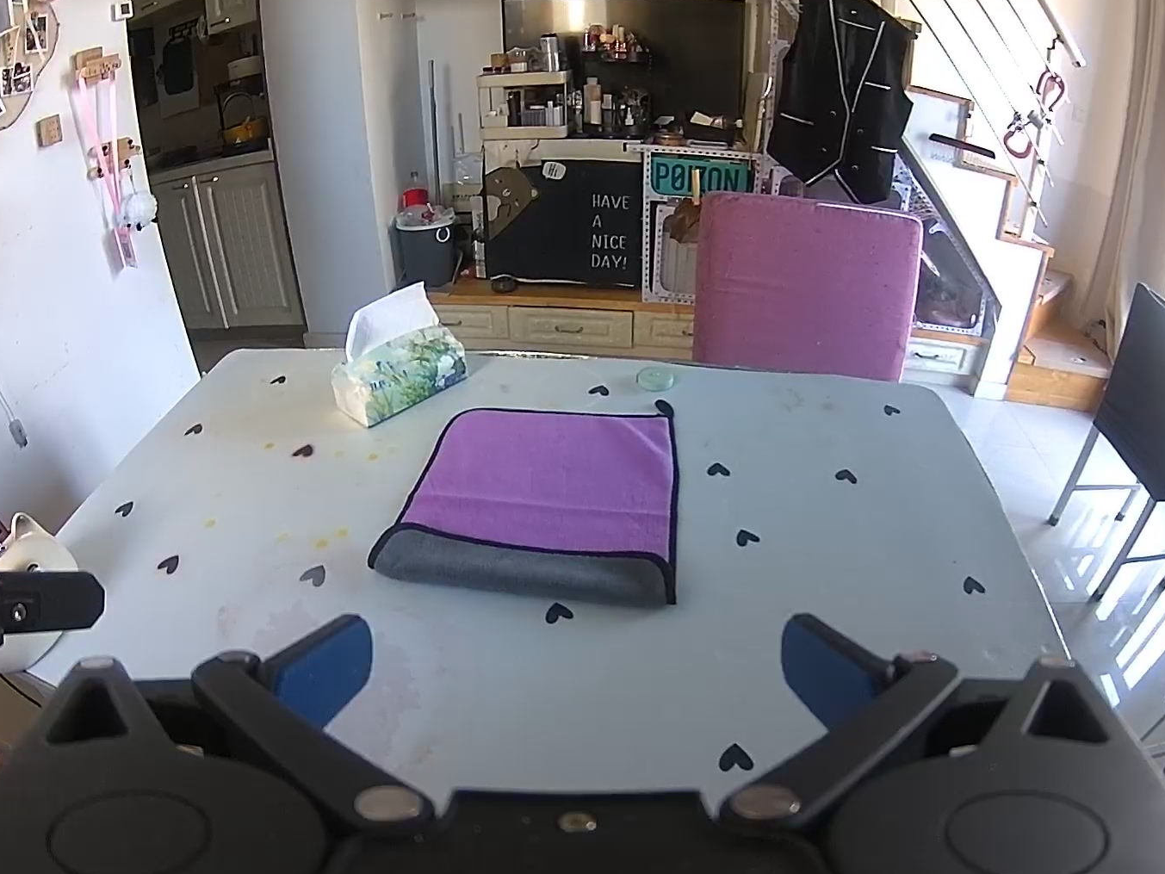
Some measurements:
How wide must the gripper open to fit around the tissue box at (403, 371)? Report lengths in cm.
9.2 cm
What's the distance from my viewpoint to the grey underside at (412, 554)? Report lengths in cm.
60.5 cm
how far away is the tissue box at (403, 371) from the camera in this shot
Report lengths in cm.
81.9 cm
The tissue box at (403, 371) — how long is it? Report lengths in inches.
7.3 in
